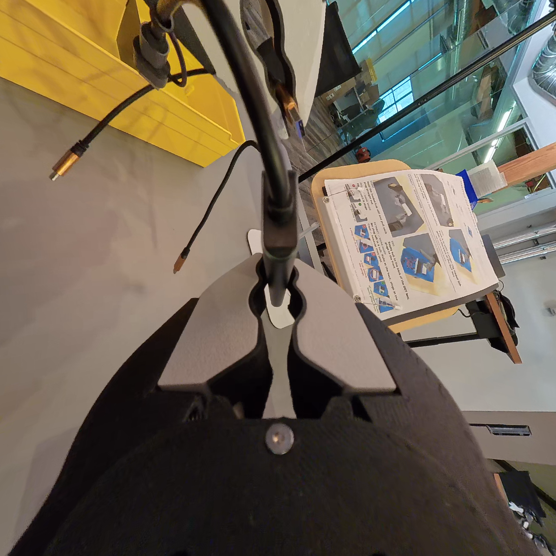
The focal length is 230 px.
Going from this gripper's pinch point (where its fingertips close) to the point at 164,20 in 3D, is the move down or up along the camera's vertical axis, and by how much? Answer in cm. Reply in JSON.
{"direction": "up", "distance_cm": 9.9}

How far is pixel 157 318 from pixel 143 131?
0.278m

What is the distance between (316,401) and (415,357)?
3.4 cm

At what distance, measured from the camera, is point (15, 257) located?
215mm

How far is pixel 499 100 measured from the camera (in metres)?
3.477

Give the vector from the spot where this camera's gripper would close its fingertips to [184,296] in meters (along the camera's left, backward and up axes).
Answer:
(0.137, -0.197, -0.038)

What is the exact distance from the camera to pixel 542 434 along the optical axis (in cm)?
418.2

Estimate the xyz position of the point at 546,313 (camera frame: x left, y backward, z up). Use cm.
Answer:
(-380.4, -330.4, -50.2)

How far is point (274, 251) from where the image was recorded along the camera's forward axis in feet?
0.227

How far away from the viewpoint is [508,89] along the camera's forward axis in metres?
3.135

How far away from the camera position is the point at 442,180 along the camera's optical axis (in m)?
0.538

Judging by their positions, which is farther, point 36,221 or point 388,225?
point 388,225

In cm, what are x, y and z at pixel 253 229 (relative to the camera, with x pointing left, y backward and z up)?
(5.7, -53.4, 11.2)

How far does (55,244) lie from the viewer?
0.241 metres

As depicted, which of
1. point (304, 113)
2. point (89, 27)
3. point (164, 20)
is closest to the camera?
point (164, 20)

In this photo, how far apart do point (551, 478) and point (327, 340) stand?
7.577 metres

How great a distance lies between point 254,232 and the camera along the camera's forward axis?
0.525 metres

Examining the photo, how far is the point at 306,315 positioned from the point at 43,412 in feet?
0.854

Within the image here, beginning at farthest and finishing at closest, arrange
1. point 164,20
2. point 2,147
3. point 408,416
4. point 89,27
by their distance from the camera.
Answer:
point 89,27 > point 2,147 > point 164,20 > point 408,416

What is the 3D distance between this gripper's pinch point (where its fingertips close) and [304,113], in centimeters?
9.6

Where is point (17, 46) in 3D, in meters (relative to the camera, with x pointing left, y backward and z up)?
(0.250, -0.224, 0.222)

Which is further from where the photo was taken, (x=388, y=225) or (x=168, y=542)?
(x=388, y=225)

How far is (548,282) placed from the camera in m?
3.287

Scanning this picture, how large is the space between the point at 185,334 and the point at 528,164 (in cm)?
307.8

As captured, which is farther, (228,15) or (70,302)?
(70,302)

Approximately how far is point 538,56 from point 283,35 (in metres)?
4.172

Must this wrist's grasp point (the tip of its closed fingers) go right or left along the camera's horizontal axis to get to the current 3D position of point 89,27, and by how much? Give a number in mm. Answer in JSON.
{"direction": "left", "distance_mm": 282}
